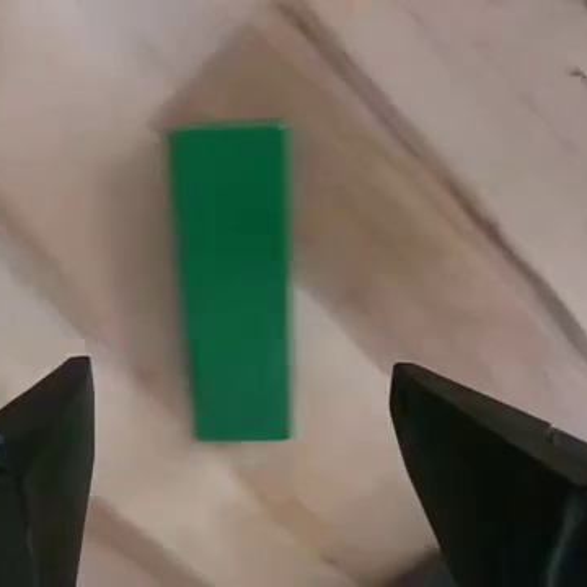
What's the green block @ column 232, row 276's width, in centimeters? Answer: Approximately 2.7 centimeters.
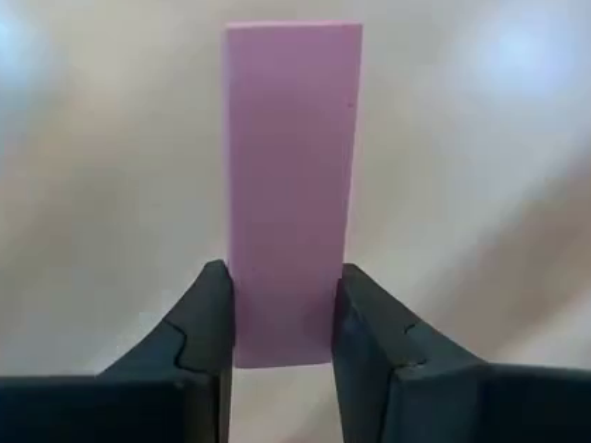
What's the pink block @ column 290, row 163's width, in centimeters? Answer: Approximately 2.3 centimeters.
